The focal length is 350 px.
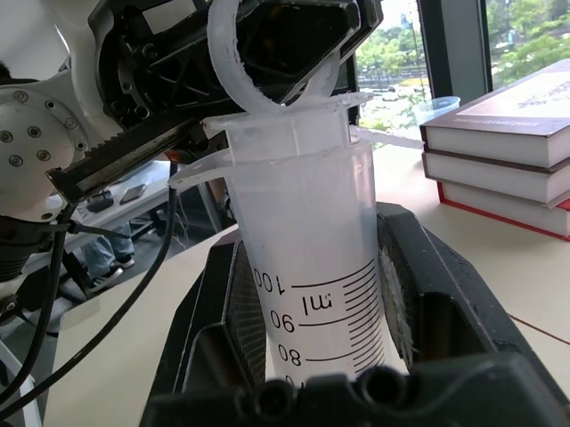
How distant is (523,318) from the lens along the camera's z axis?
0.944 ft

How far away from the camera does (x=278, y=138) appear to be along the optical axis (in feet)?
0.232

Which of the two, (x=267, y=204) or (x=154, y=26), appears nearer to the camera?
(x=267, y=204)

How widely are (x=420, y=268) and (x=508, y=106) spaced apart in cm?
46.5

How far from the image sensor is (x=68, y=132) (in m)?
0.172

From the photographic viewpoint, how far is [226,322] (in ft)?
0.203

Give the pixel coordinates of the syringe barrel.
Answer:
(306, 249)

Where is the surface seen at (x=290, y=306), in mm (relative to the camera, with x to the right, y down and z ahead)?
(2, 21, 79)

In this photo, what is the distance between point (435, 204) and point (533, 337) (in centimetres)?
25.1

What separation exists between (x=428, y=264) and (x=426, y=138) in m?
0.430

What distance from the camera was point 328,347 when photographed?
81 millimetres

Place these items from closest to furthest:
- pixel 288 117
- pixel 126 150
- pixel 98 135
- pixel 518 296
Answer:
1. pixel 288 117
2. pixel 126 150
3. pixel 98 135
4. pixel 518 296

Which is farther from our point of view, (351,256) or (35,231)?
(35,231)

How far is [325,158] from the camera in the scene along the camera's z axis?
7.1 centimetres

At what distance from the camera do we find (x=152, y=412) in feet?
0.180

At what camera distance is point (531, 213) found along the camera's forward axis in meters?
0.378

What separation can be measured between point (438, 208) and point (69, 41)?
1.497ft

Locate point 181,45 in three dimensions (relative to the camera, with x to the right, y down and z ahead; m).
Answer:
(-0.028, -0.047, 0.099)
